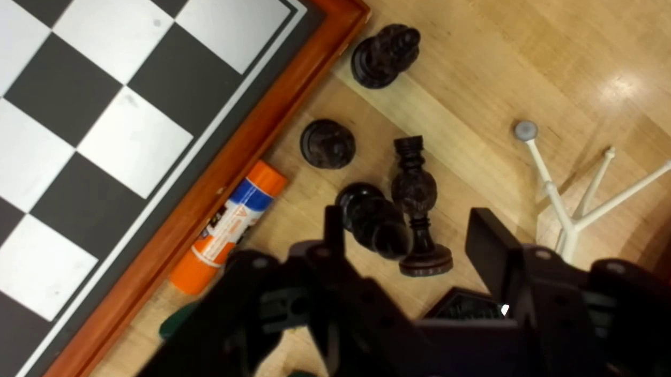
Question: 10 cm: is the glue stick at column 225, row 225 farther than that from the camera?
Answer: yes

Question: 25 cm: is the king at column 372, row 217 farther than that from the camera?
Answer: no

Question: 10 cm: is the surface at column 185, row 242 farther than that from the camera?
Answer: yes

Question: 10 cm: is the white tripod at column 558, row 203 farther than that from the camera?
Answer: yes

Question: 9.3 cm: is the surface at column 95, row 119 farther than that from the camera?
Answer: yes

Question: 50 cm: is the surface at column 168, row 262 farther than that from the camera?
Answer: no

